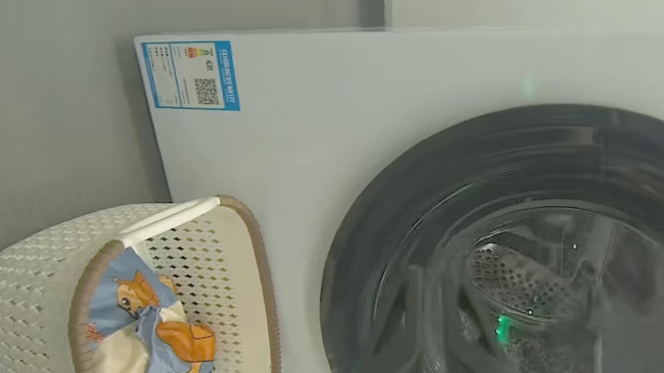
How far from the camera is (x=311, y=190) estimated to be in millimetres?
503

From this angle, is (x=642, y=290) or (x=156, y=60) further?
(x=156, y=60)

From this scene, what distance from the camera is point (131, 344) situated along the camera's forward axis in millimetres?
476

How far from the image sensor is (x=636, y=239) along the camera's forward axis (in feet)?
1.336

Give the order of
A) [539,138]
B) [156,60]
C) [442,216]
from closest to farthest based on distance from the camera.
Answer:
[539,138]
[442,216]
[156,60]

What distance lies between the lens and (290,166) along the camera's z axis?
1.651 feet

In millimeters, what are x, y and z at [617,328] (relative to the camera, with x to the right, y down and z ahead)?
(298, 149, 452)

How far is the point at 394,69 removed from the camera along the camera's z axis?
430 mm

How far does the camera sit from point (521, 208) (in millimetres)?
430

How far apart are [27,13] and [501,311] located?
1.748 feet

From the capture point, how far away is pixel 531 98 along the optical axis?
0.384 meters

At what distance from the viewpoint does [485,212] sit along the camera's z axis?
1.445 feet

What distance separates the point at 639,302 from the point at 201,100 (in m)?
0.484

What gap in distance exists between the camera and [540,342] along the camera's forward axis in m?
0.504

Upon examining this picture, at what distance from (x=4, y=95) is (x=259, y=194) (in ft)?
0.741

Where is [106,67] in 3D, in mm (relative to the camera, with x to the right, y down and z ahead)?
(-224, -119, 552)

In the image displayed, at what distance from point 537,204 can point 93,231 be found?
38.3cm

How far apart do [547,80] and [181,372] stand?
454 millimetres

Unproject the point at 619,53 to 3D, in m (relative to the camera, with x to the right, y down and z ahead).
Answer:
(0.222, -0.105, 0.349)

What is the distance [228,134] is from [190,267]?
6.41 inches

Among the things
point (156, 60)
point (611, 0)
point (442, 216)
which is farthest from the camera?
point (611, 0)

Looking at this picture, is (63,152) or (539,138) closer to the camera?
(539,138)

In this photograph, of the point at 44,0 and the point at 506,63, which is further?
the point at 44,0
